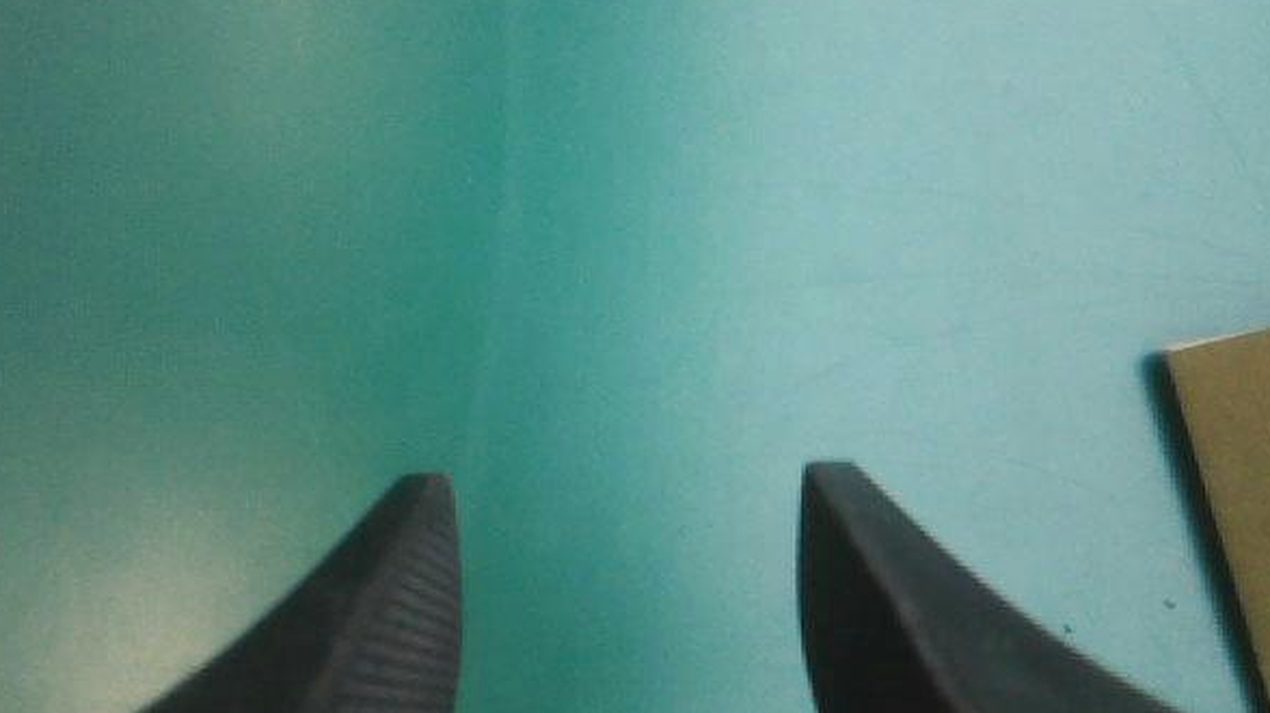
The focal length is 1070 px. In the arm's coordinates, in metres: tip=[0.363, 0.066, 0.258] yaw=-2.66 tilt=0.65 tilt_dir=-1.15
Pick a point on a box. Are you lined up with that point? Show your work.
Box: at (1258, 515)
Going straight down, the gripper lands at: (597, 565)
Offset right in the picture ≈ 0.173 m
Offset up in the picture ≈ 0.009 m
Picture right, in the arm's axes = (cos(yaw), sin(yaw)) = (cos(-2.66), sin(-2.66)) = (-0.886, -0.463)
Picture up, in the arm's axes = (-sin(yaw), cos(yaw)) = (0.463, -0.886)
Move = offset right × picture right + offset up × picture up = 0.173 × (-0.886, -0.463) + 0.009 × (0.463, -0.886) = (-0.149, -0.088) m
Goal = tip + move = (0.363, 0.066) + (-0.149, -0.088) = (0.214, -0.022) m
Distance to move = √((-0.149)² + (-0.088)²) = 0.173 m
Lined up (within 0.02 m)? 0.173 ≥ 0.02, so no
